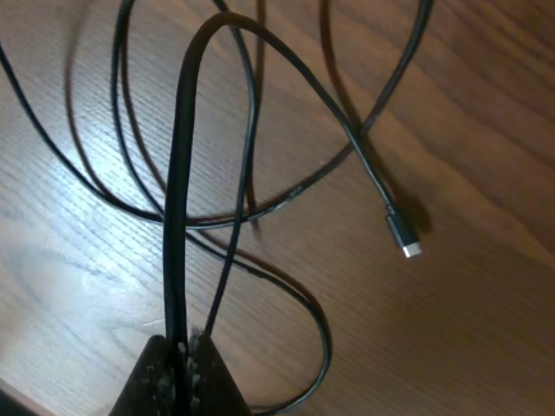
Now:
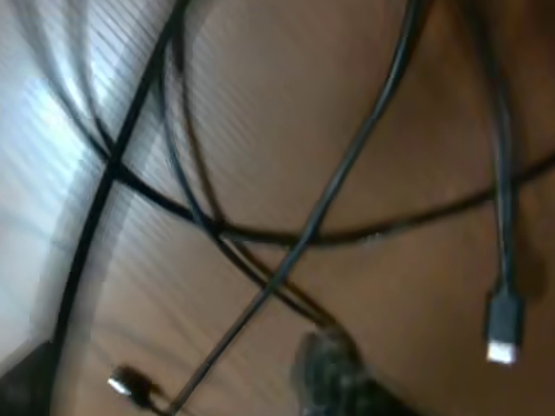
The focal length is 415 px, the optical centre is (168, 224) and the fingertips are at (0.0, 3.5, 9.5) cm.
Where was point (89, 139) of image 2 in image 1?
[86, 183]
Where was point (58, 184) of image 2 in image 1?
[73, 220]
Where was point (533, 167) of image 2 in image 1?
[366, 122]
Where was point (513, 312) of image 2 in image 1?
[402, 225]
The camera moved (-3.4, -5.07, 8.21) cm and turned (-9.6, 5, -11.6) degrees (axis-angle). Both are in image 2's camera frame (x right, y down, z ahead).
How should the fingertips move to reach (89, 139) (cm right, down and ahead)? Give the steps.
Match in image 1: (86, 183)
Lens distortion: small
Without the rotation = (86, 183) rotated by (9.6, -5, 11.6) degrees = (62, 89)
Shift in y = 89 - 139 = -50 px
Pixels from centre = 89 - 224 = -135 px
Depth = (focal length * move down - pixels from centre * move ahead) / shift = (415 * (-5.07) - (-135) * 8.21) / (-50) = (-2104.05 - (-1108.35)) / (-50) = -995.7 / (-50) = 19.9 cm
Right of the camera = (x - centre x) * depth / focal length = (89 - 168) * 19.9 / 415 = -3.8 cm
Down from the camera = (y - centre y) * depth / focal length = (139 - 224) * 19.9 / 415 = -4.1 cm
From the fingertips = (right, down, depth) - fingertips = (-3.8, -4.1, 19.9) - (0.0, 3.5, 9.5) = (-3.8, -7.6, 10.4) cm
Between the fingers? no
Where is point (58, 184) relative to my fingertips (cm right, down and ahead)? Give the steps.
Match in image 1: (73, 220)
Lens distortion: small
Without the rotation = (73, 220) rotated by (9.6, -5, 11.6) degrees = (42, 125)
Shift in y = 125 - 184 = -59 px
Pixels from centre = 125 - 224 = -99 px
Depth = (focal length * move down - pixels from centre * move ahead) / shift = (415 * (-5.07) - (-99) * 8.21) / (-59) = (-2104.05 - (-812.79)) / (-59) = -1291.26 / (-59) = 21.9 cm
Right of the camera = (x - centre x) * depth / focal length = (58 - 168) * 21.9 / 415 = -5.8 cm
Down from the camera = (y - centre y) * depth / focal length = (184 - 224) * 21.9 / 415 = -2.1 cm
From the fingertips = (right, down, depth) - fingertips = (-5.8, -2.1, 21.9) - (0.0, 3.5, 9.5) = (-5.8, -5.6, 12.4) cm
Between the fingers? no
